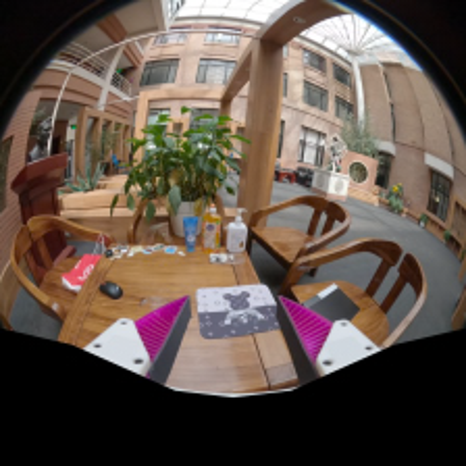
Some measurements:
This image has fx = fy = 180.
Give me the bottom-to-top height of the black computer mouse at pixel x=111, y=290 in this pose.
0.026 m
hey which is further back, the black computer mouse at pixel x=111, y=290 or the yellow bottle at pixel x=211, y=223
the yellow bottle
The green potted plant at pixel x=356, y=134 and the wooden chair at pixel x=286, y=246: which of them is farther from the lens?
the green potted plant
